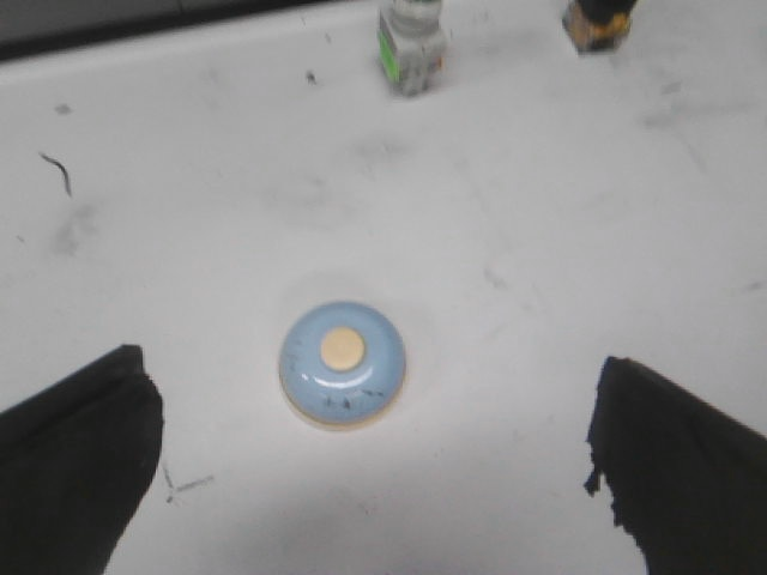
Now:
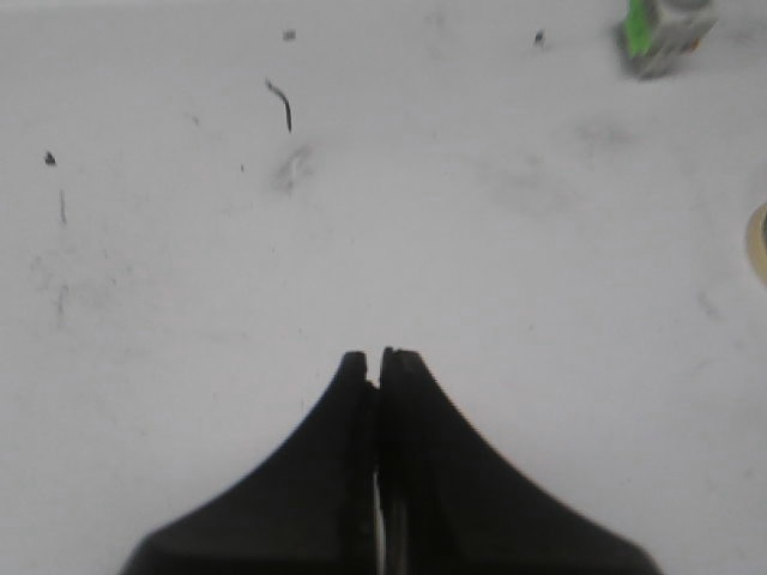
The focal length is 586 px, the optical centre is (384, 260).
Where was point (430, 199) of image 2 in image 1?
[220, 239]
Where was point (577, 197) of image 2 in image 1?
[360, 214]
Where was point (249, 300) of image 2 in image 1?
[37, 371]
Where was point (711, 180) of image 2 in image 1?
[478, 179]
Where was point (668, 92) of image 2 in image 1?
[432, 108]
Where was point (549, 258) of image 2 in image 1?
[340, 274]
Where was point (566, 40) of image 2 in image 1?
[335, 74]
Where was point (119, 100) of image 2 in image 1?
out of view
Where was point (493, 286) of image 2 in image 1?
[288, 311]
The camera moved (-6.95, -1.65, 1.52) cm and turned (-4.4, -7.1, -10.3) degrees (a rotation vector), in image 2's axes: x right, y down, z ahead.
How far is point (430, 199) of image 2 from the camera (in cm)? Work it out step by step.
Match in image 1: (220, 239)
Lens distortion: small
With the camera's turn undone = (220, 239) rotated by (4.4, 7.1, 10.3) degrees = (305, 173)
Disparity in x = 305 - 430 = -125 px
Pixels from centre = 305 - 384 = -79 px
Depth = (focal length · move right - pixels from centre · move ahead) / disparity = (586 · (-6.95) - (-79) · 1.52) / (-125) = (-4072.7 - (-120.08)) / (-125) = -3952.62 / (-125) = 31.6 cm
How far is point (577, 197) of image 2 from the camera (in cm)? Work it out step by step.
Match in image 1: (360, 214)
Lens distortion: small
With the camera's turn undone = (360, 214) rotated by (4.4, 7.1, 10.3) degrees = (445, 171)
Disparity in x = 445 - 577 = -132 px
Pixels from centre = 445 - 384 = 61 px
Depth = (focal length · move right - pixels from centre · move ahead) / disparity = (586 · (-6.95) - 61 · 1.52) / (-132) = (-4072.7 - 92.72) / (-132) = -4165.42 / (-132) = 31.6 cm
